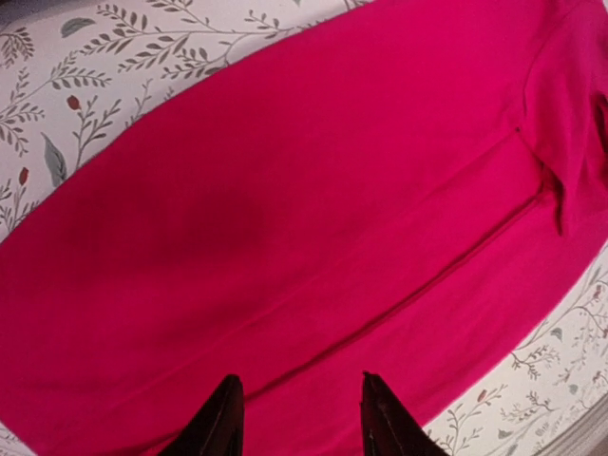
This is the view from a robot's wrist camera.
From the camera's viewpoint, the farther of the spot at pixel [465, 265] and the spot at pixel [139, 95] is the spot at pixel [465, 265].
Seen from the camera, of the spot at pixel [217, 429] and the spot at pixel [318, 142] the further one is the spot at pixel [318, 142].
The distance of the spot at pixel [217, 429] from the spot at pixel [465, 265] is about 6.6 in.
Looking through the camera, the spot at pixel [332, 66] is about 5.9 in away.
Measured point to point, the spot at pixel [345, 16] and the spot at pixel [139, 95] are 4.6 in apart.
The scene depth at the spot at pixel [345, 16] is 5.9 in.
The distance from the camera to the spot at pixel [235, 232] is 6.0 in.
